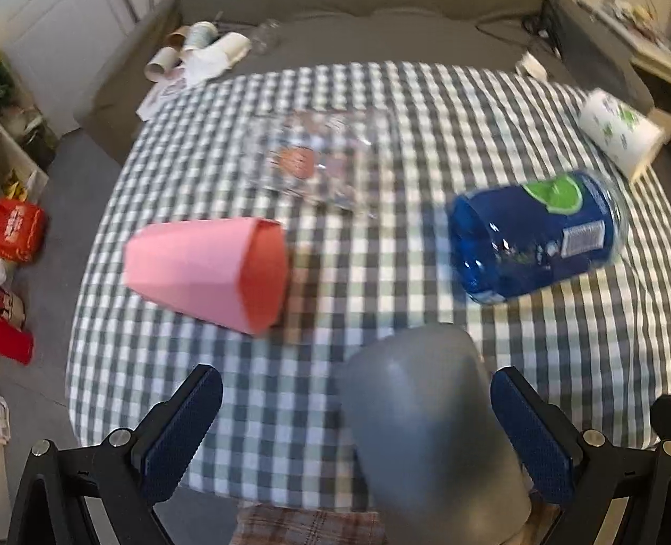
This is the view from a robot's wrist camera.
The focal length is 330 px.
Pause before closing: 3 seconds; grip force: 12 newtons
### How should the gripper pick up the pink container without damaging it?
Close the fingers gently around its sides so that it isn't crushed.

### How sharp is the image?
Somewhat soft and slightly blurry

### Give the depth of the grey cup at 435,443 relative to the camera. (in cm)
11.4

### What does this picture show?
A gripper's two dark fingers reach over a checked tablecloth where a pink container, a grey rounded object, a blue bottle-like container, a clear item and a white patterned cup are lying.

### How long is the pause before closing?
3 seconds

